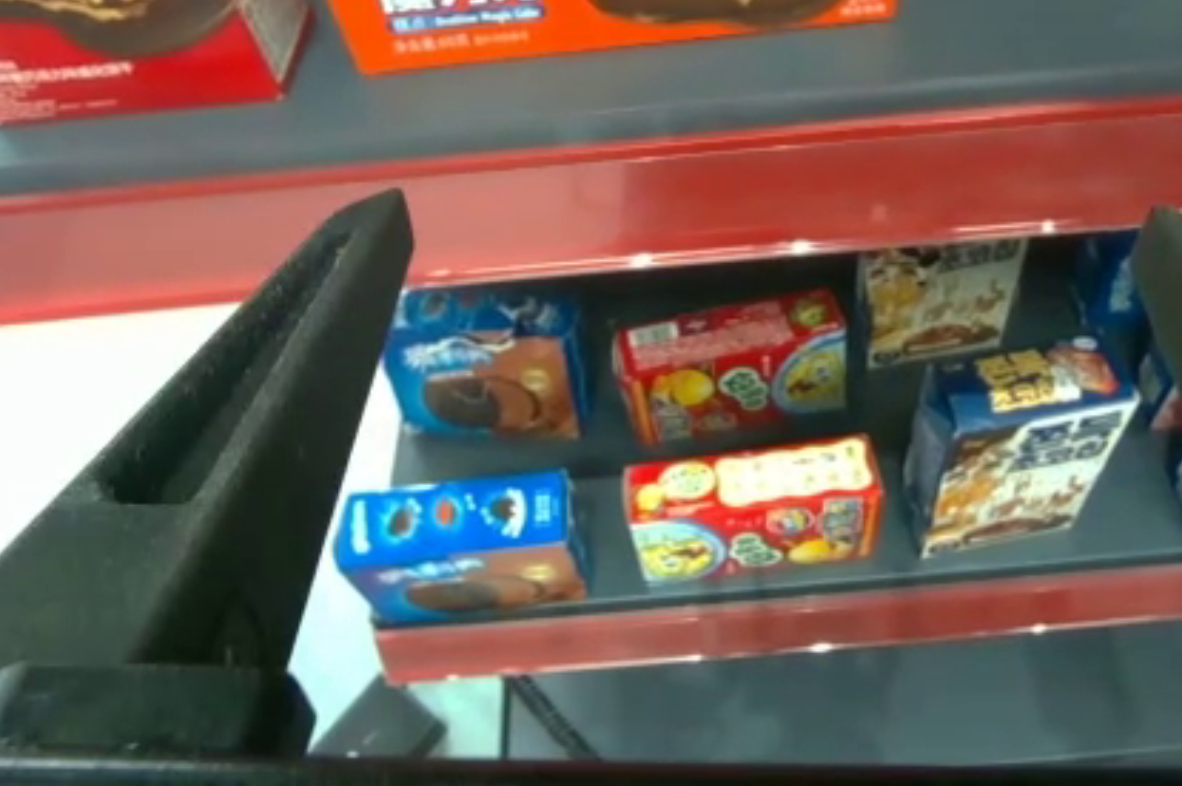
Operator: Estimate the physical length of the red box seen at (733, 368) from the picture. Answer in cm. Format: JSON
Robot: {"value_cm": 14.2}
Operator: please estimate depth for the red box seen at (733, 368)
Answer in cm. Format: JSON
Robot: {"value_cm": 58.9}
